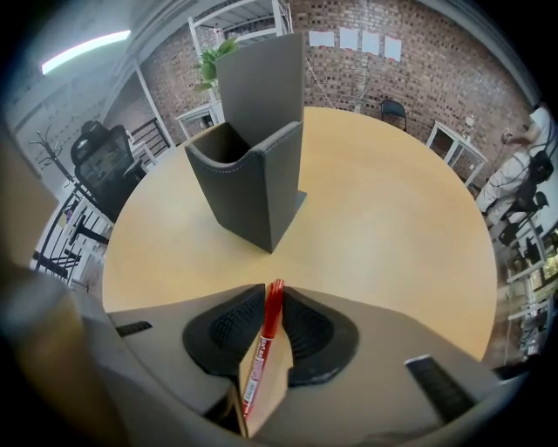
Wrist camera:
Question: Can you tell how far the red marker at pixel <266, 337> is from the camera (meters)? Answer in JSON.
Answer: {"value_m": 0.096}

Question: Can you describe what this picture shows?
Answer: A gripper holds a red and white pen-like object over a round light wood table with a grey open-topped holder on it, in a room with brick walls and chairs.

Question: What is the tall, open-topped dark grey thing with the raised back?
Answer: A holder or storage box

